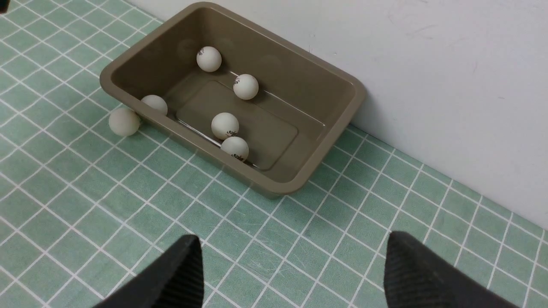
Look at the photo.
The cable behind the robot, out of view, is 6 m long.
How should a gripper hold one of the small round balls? Gently, around its middle, without squeezing hard.
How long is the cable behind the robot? 6 m
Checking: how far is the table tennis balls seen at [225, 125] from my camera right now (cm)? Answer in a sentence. The range from the camera to the table tennis balls seen at [225, 125] is 56.1 cm.
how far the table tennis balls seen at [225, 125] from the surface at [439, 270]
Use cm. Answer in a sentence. The straight-line distance between the table tennis balls seen at [225, 125] and the surface at [439, 270] is 49.1 cm.
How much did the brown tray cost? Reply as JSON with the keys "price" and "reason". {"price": null, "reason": "The photo doesn't show what the tray cost."}
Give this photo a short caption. Pale balls and a brown tray on a green grid
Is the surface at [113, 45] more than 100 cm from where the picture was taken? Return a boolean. false
